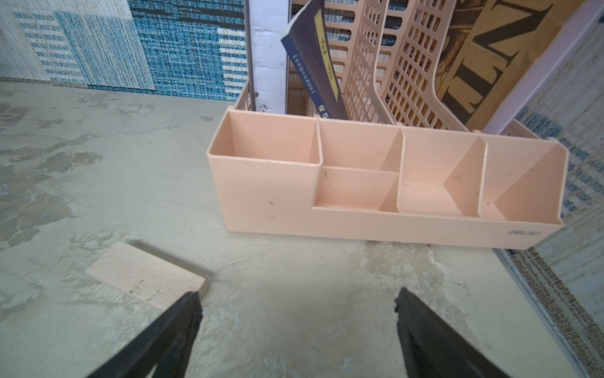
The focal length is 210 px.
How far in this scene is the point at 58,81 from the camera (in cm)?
41.8

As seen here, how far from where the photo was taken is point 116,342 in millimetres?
152

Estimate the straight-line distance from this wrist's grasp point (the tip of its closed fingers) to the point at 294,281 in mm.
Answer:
104

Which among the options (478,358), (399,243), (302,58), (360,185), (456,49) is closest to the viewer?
(478,358)

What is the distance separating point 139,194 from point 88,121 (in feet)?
0.655

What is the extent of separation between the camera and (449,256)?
9.13 inches

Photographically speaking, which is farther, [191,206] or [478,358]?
[191,206]

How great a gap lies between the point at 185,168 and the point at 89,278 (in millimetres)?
143

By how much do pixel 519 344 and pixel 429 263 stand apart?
0.083 metres

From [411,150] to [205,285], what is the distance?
0.769 feet

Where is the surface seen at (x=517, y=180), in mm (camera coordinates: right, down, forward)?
(245, -7, 237)

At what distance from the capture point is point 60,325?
155 millimetres

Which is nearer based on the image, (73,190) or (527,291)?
(527,291)

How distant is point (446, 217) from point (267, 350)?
0.607ft

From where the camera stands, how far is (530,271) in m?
0.231

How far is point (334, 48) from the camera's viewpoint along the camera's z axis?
1.286 ft

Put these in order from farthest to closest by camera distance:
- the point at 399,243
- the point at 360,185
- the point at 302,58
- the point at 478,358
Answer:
the point at 399,243
the point at 360,185
the point at 302,58
the point at 478,358

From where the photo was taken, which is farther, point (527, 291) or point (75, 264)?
point (527, 291)

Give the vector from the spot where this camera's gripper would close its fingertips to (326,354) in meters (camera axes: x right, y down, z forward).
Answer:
(0.020, 0.067, 0.064)

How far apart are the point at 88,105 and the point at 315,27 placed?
40.6 centimetres

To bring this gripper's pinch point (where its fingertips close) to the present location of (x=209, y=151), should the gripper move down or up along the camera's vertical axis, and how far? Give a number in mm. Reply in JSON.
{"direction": "up", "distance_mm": 76}

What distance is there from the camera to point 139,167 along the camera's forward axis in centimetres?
27.5

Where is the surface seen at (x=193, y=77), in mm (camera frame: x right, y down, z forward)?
(-208, -203, 420)

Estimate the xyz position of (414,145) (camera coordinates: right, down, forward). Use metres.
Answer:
(0.120, -0.040, 0.220)

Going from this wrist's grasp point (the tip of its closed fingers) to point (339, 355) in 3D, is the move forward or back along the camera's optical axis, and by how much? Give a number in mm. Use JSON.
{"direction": "forward", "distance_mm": 64}

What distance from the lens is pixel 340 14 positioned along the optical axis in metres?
0.361

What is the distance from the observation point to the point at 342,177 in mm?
200
